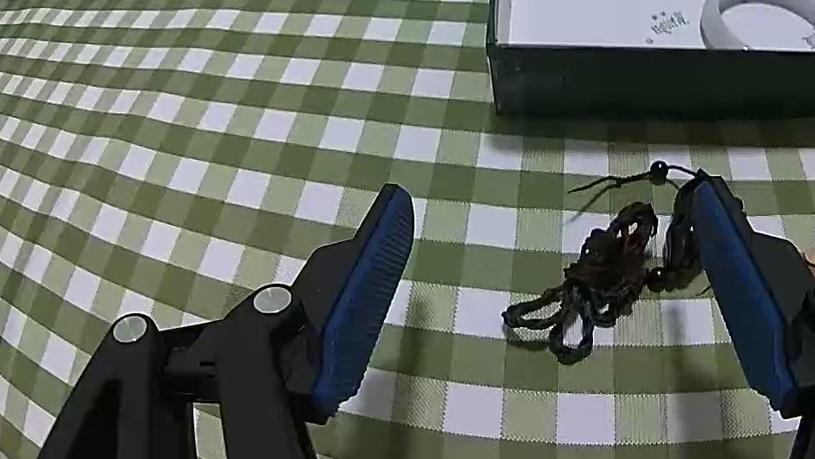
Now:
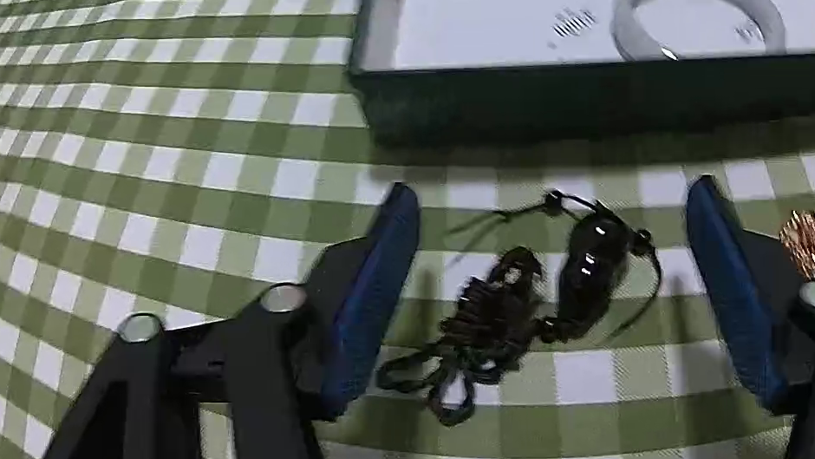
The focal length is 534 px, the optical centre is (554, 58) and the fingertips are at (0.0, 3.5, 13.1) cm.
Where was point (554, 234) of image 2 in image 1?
[659, 200]
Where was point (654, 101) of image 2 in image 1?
[740, 89]
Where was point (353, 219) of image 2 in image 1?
[475, 182]
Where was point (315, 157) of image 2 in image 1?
[436, 125]
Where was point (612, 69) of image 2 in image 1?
[710, 56]
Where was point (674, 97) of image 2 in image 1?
[757, 88]
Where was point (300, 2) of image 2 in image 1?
out of view
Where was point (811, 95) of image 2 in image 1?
out of view
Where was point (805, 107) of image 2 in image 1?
out of view
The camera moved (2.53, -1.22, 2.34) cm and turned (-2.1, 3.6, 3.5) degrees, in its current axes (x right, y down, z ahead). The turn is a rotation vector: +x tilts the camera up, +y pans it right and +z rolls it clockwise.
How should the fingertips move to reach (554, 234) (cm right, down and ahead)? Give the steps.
Match in image 1: (659, 200)
Lens distortion: small
Without the rotation = (659, 200) rotated by (2.1, -3.6, -3.5) degrees = (631, 172)
Shift in x = 631 - 554 = 77 px
Pixels from centre = 631 - 554 = 77 px
Depth = (focal length * move right - pixels from centre * move ahead) / shift = (534 * 2.53 - 77 * 2.34) / 77 = (1351.02 - 180.18) / 77 = 1170.84 / 77 = 15.2 cm
Right of the camera ≈ 0.0 cm
Down from the camera ≈ 5.2 cm
From the fingertips = (right, down, depth) - fingertips = (0.0, 5.2, 15.2) - (0.0, 3.5, 13.1) = (0.0, 1.7, 2.1) cm
Between the fingers? no
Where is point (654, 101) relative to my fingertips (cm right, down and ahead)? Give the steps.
Match in image 1: (740, 89)
Lens distortion: too large to triangulate
Depth by eye ≈ 15.5 cm
Right of the camera = (x - centre x) * depth / focal length = (654 - 554) * 15.5 / 534 = 2.9 cm
Down from the camera = (y - centre y) * depth / focal length = (101 - 58) * 15.5 / 534 = 1.2 cm
From the fingertips = (right, down, depth) - fingertips = (2.9, 1.2, 15.5) - (0.0, 3.5, 13.1) = (2.9, -2.3, 2.4) cm
Between the fingers? no
